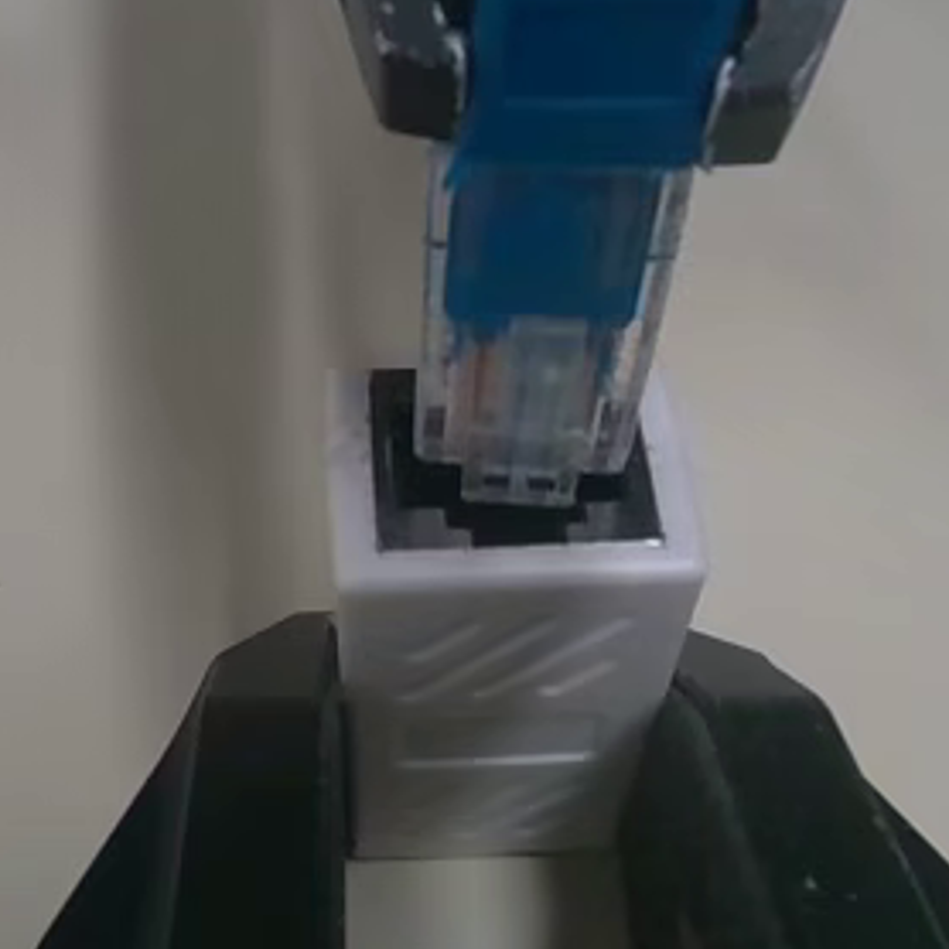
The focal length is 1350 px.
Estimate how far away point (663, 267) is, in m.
0.068
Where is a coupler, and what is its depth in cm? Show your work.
Pixel: (520, 643)
Opposite edges: (335, 614), (694, 603)
Apparent span = √((694 − 335)² + (614 − 603)²) = 359 px
Actual span ≈ 2.0 cm
Depth = focal length × actual span ÷ apparent span = 1350 × 2.0 ÷ 359 = 7.5 cm
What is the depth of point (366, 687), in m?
0.081
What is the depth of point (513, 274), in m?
0.067
